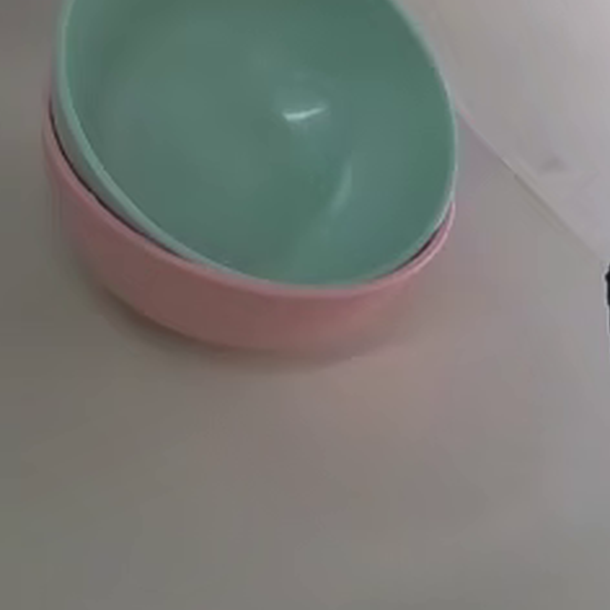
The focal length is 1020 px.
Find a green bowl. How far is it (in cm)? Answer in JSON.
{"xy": [264, 99], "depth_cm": 35.6}
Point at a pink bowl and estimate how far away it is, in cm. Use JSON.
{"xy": [236, 293], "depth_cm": 27.9}
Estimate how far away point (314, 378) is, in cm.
31.9
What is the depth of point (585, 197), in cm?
43.2
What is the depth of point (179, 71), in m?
0.343
